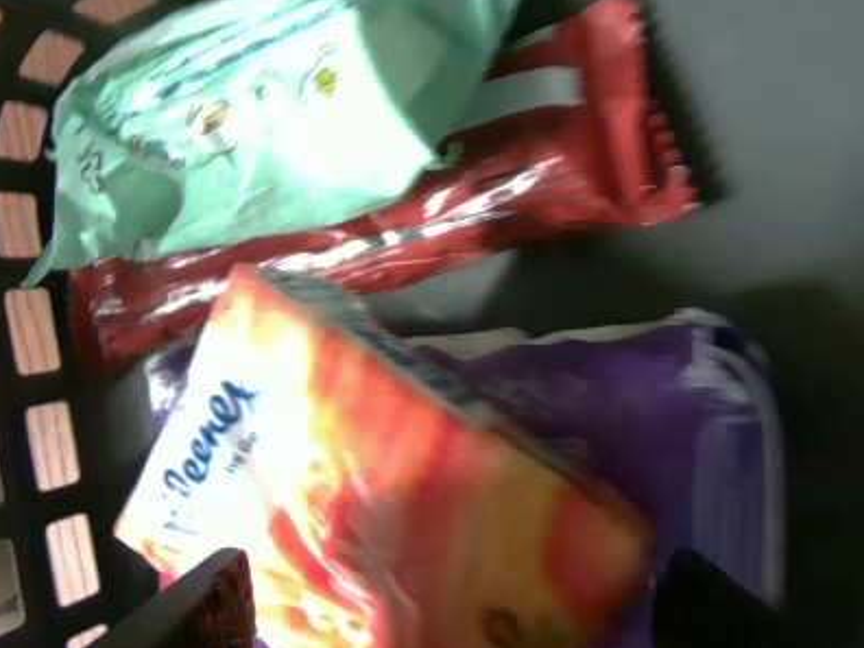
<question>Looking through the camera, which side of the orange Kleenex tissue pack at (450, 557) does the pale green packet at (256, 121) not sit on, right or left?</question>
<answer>right</answer>
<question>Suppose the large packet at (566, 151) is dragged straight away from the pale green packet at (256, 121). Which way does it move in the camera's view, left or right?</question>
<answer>right</answer>
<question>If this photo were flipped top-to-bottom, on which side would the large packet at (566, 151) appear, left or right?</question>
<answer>right</answer>
